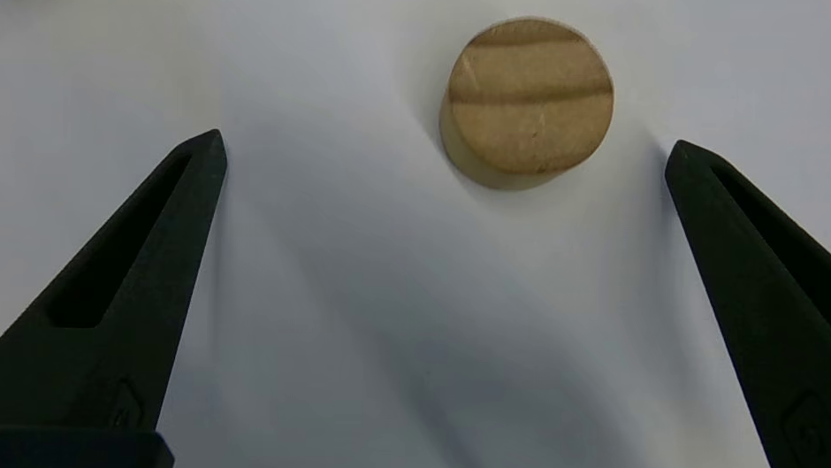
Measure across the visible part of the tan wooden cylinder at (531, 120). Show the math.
Actual size ≈ 3.2 cm
Opposite edges: (482, 32), (562, 173)
Apparent size = √((562 − 482)² + (173 − 32)²) = 162 px
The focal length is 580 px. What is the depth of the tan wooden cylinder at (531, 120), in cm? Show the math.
Distance = focal length × actual size / apparent size = 580 × 3.2 / 162 = 11.5 cm
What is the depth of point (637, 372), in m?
0.13
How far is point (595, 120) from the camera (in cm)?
11.3
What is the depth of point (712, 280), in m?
0.11
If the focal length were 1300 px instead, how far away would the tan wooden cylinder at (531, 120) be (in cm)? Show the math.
Distance = focal length × actual size / apparent size = 1300 × 3.2 / 162 = 25.7 cm
